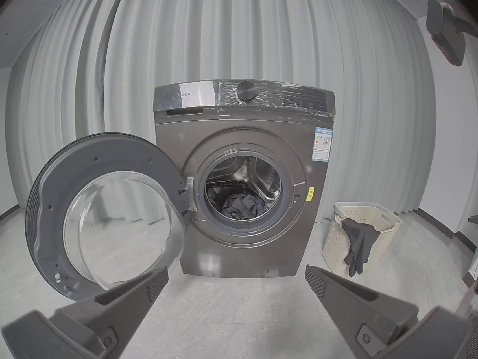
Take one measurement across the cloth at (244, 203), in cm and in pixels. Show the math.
Real size: about 11.6 cm
Opposite edges: (241, 219), (246, 194)
Size in pixels = sqrt((246 - 241)^2 + (219 - 194)^2) = 25 px
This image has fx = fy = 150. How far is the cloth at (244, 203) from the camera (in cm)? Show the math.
Depth = focal length * real size / size in pixels = 150 * 11.6 / 25 = 69.6 cm
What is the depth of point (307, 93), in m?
0.361
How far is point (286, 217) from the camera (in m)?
0.538
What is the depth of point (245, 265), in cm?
63.7
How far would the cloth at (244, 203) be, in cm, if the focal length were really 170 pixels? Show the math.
Depth = focal length * real size / size in pixels = 170 * 11.6 / 25 = 78.9 cm
